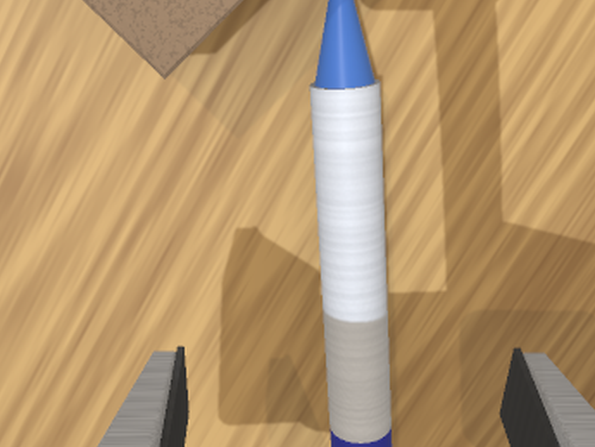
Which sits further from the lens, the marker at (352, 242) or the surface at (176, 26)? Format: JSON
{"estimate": "marker at (352, 242)"}

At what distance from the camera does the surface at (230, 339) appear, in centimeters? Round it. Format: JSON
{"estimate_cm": 21}

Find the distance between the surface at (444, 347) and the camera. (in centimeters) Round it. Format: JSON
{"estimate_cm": 21}

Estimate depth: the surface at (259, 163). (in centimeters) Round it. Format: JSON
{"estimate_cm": 19}

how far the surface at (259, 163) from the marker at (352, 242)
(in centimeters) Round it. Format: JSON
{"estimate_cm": 3}

